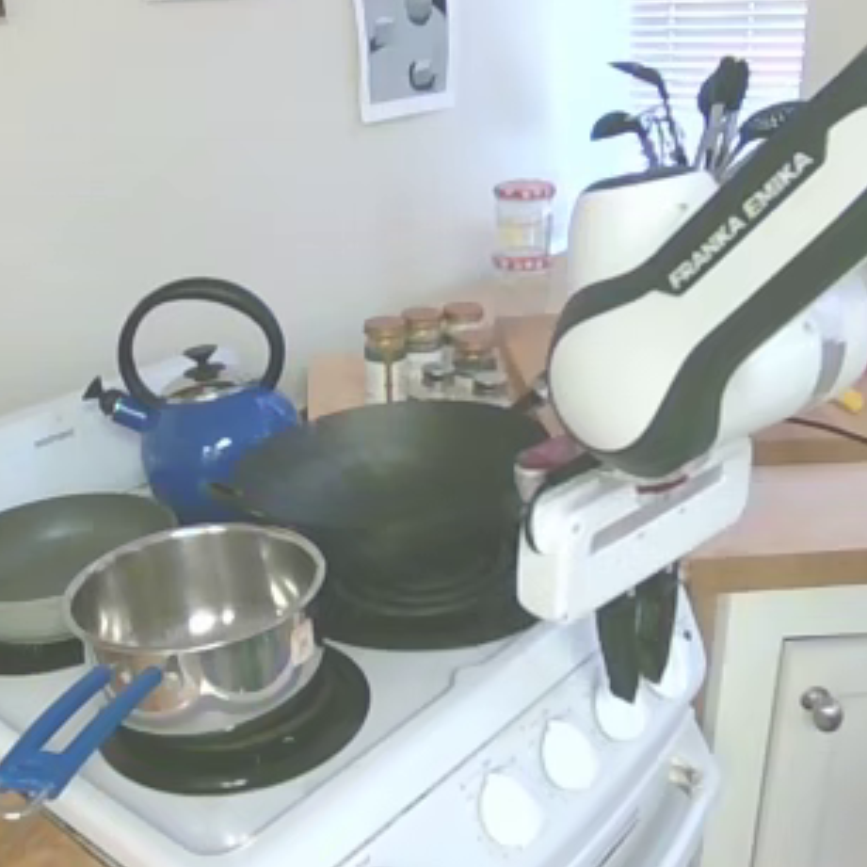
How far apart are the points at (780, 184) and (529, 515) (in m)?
0.255
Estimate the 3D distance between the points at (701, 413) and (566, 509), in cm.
15.4
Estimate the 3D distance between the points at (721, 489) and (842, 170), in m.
0.348
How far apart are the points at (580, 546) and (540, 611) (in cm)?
4.7
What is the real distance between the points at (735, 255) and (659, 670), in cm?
37.6
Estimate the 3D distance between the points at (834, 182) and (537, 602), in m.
0.315
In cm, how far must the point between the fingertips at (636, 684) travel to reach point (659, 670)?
1.9
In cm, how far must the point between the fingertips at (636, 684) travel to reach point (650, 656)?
2.4
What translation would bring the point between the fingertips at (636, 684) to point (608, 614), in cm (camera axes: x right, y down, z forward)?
-2.9, -5.4, -3.4
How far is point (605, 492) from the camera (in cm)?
66.1
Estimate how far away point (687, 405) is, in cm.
50.4
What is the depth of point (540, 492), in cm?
65.2
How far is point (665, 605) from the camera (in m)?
0.739
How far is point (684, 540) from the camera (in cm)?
72.3
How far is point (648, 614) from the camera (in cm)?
74.2
